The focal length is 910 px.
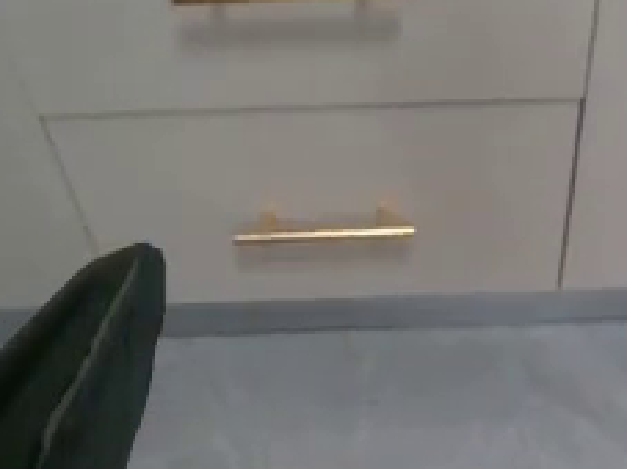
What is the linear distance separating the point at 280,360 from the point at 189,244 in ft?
0.567

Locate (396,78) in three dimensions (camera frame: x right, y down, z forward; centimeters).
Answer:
(6.4, -11.7, 68.6)

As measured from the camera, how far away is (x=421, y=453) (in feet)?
2.729

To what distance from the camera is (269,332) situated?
95.3 centimetres

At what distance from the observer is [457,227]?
80.0 cm

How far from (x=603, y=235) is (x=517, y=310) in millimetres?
152

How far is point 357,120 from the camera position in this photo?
0.717 m

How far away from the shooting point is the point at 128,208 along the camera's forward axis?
79.8 cm

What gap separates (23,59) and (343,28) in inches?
9.11

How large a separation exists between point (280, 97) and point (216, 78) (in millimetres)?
49

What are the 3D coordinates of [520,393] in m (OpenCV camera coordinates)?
(0.204, 0.156, 0.865)

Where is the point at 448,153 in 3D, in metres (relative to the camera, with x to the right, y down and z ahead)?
(0.112, -0.066, 0.737)

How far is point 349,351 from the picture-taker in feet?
3.035

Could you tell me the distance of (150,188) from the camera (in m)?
0.780

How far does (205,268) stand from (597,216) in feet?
1.180

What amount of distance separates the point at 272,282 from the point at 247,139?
179 mm

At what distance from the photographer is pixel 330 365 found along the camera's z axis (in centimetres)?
91.6

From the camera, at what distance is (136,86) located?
0.703m
